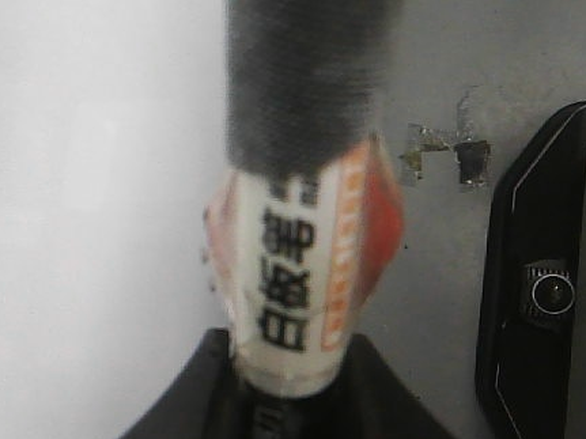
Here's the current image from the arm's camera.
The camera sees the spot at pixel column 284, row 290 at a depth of 9.0 cm.
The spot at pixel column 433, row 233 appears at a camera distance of 103.2 cm.
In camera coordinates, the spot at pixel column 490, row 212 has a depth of 101.9 cm.
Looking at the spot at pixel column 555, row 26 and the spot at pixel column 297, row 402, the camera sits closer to the spot at pixel column 297, row 402.
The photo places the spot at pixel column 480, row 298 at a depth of 101.2 cm.
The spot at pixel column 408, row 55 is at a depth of 106.1 cm.
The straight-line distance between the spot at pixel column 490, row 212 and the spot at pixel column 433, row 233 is 9.0 cm.
